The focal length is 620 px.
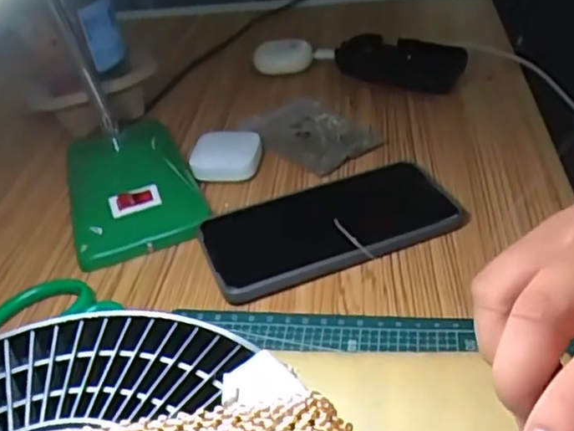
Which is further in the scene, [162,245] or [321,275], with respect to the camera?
[162,245]

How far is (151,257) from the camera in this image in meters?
0.408

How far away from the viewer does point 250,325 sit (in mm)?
340

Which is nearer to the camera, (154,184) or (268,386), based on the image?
(268,386)

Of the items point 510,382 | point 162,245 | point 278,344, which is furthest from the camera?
point 162,245

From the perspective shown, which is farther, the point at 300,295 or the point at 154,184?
the point at 154,184

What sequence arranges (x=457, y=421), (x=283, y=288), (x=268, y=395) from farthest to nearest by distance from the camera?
(x=283, y=288), (x=457, y=421), (x=268, y=395)

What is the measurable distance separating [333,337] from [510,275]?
0.143 m

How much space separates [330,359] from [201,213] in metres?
0.163

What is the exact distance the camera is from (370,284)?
0.358m

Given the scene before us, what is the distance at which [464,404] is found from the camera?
26.0cm

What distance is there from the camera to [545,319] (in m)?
0.173

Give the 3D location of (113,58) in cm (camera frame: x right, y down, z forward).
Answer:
(-15.2, -13.8, 55.2)

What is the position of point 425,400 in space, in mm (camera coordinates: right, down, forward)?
(60, 80, 266)

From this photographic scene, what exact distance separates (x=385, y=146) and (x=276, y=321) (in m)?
0.193

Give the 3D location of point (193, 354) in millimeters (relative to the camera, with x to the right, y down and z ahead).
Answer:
(-23, 34, 154)

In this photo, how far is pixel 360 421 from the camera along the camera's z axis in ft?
0.861

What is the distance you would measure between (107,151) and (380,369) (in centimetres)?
29.6

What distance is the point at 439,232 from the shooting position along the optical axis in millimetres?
379

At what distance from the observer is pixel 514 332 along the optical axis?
17.8 cm

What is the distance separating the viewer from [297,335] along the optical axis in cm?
33.3

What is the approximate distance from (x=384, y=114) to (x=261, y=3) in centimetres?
53.2

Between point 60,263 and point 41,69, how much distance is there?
19.1 cm
